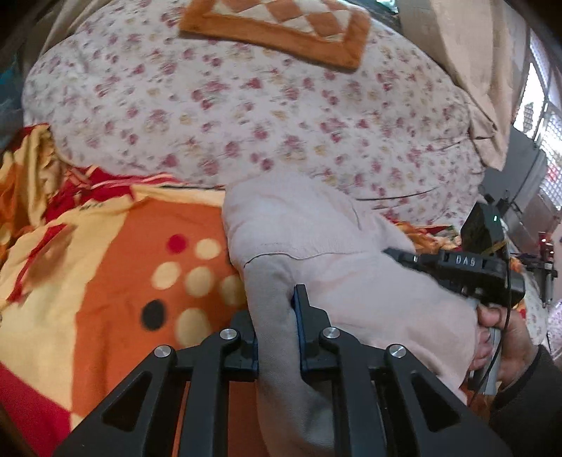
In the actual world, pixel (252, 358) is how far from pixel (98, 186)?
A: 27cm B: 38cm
B
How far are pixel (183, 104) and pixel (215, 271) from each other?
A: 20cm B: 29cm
B
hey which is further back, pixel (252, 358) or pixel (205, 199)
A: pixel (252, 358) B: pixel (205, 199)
B
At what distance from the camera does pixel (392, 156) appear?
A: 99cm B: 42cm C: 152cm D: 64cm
B
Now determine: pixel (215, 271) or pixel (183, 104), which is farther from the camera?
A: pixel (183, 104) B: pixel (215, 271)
A
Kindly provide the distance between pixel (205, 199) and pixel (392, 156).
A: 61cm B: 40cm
B
